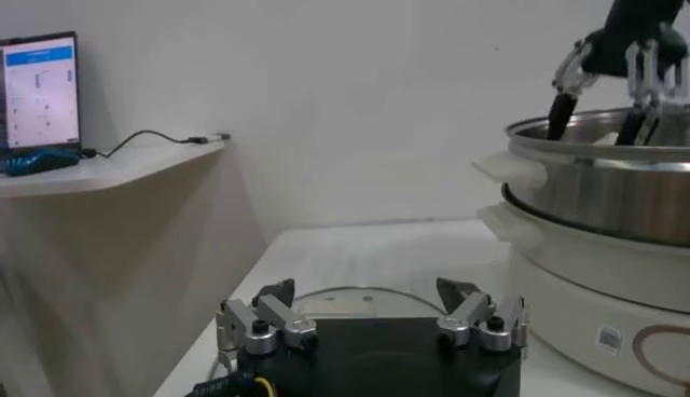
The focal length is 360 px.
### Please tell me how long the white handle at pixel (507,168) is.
8 centimetres.

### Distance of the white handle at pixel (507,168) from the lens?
Somewhere near 34 centimetres.

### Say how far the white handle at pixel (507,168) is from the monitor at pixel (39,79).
About 93 centimetres.

